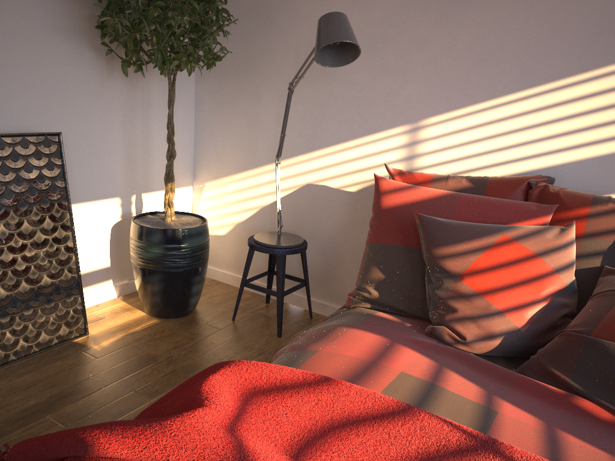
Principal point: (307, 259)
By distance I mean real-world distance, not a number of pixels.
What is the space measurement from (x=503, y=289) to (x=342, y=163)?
140 cm

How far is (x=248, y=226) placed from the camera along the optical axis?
342 cm

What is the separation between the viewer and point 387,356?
1624 millimetres

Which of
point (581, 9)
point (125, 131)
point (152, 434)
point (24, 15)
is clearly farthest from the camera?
point (125, 131)

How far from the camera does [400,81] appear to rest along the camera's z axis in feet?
8.80

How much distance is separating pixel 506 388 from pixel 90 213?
2357 mm

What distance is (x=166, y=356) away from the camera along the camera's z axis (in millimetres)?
2612

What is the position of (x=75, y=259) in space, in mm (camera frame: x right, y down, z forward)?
(-1157, -4, 2657)

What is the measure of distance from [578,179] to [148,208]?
2383mm

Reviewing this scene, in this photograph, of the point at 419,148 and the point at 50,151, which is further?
the point at 419,148

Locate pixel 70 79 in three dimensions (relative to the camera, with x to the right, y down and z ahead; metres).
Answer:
(-1.19, -0.91, 2.67)

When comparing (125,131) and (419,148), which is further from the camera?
(125,131)

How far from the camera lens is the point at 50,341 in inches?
102

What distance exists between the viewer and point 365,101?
9.20ft

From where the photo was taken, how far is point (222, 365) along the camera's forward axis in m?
1.53

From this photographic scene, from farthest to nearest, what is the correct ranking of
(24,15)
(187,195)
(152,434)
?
(187,195), (24,15), (152,434)

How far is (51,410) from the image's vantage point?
213 centimetres

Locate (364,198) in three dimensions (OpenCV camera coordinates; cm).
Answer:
(32, -34, 293)

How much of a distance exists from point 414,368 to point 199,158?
7.92ft

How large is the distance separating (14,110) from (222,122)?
3.98 feet

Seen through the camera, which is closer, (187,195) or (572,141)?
(572,141)

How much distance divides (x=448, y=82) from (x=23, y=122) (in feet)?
6.69

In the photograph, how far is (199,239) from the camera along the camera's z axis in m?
2.90
